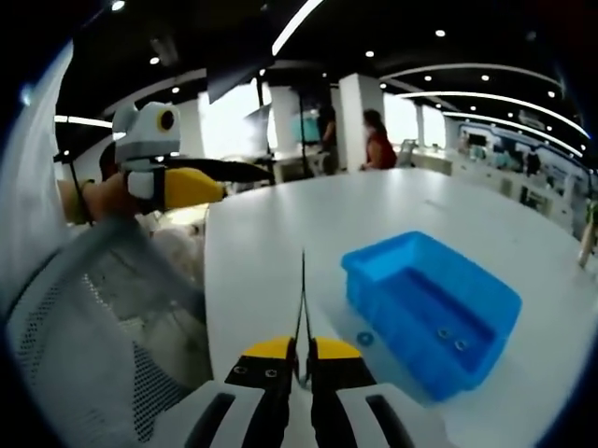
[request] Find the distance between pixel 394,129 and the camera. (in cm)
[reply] about 401.5 cm
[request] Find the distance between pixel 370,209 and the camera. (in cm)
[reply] about 45.6 cm
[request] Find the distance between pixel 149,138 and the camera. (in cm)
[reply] about 13.6 cm
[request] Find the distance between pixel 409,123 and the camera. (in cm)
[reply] about 403.7 cm
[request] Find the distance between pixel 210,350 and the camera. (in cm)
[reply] about 16.3 cm
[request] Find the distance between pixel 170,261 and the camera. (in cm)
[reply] about 21.5 cm
